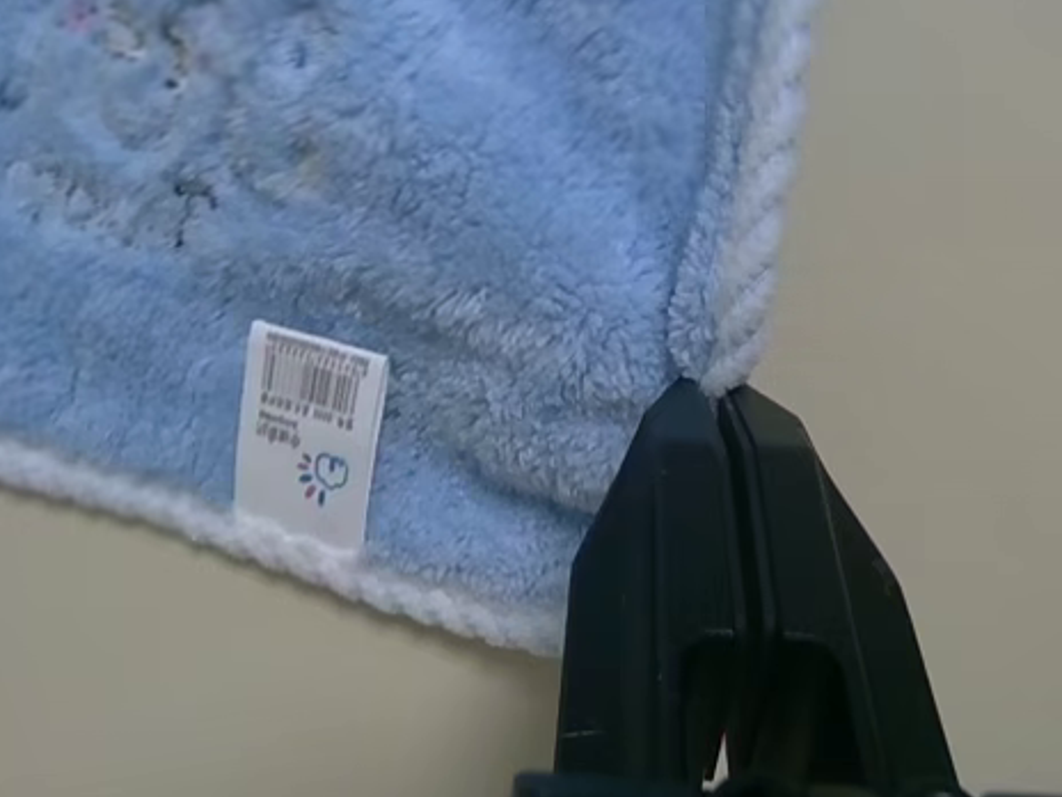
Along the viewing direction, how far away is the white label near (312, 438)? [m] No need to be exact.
0.13 m
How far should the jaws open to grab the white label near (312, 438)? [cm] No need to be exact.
2 cm
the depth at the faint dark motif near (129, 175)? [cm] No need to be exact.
13 cm
